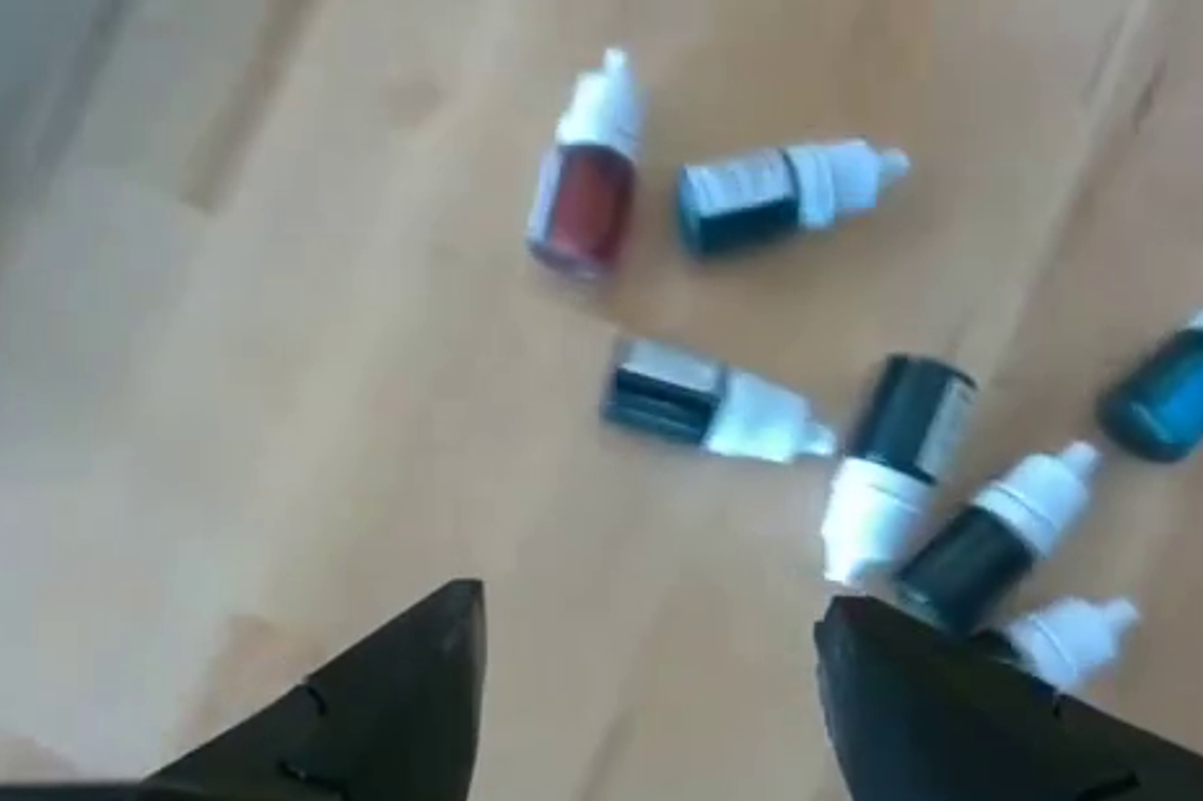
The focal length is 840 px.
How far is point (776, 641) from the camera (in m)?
0.185
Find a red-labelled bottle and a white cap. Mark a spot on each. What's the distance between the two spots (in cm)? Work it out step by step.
Red-labelled bottle: at (589, 167), depth ≈ 17.7 cm
White cap: at (1038, 496), depth ≈ 16.9 cm
Gap across the image ≈ 11.4 cm
Depth gap = 17.7 - 16.9 = 0.8 cm
Distance = √(gap across the image² + depth gap²) = √(11.4² + 0.8²) = 11.4 cm
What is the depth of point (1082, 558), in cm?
18.4
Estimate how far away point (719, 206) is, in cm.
17.7
